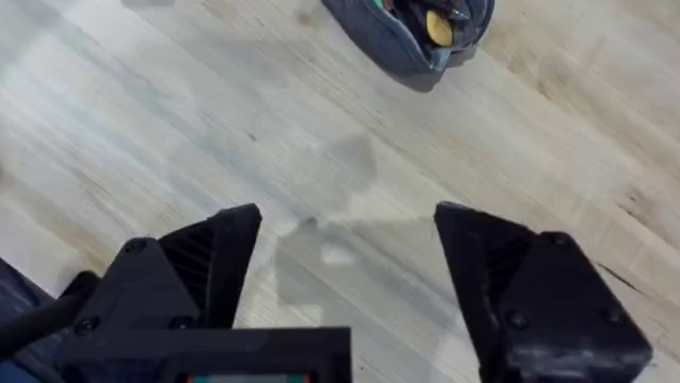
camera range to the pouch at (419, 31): 14 inches
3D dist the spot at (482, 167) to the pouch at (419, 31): 6 inches
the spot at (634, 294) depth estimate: 15 inches
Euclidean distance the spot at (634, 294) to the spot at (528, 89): 9 inches
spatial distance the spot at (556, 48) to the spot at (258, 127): 12 inches
